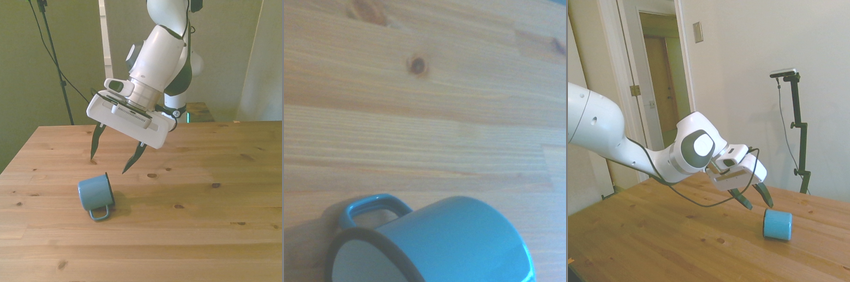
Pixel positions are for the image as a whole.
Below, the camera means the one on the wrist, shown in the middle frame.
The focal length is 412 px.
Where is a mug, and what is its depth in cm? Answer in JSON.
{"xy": [445, 256], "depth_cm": 19.0}
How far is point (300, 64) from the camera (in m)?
0.288
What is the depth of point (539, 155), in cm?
37.1
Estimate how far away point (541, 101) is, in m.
0.401
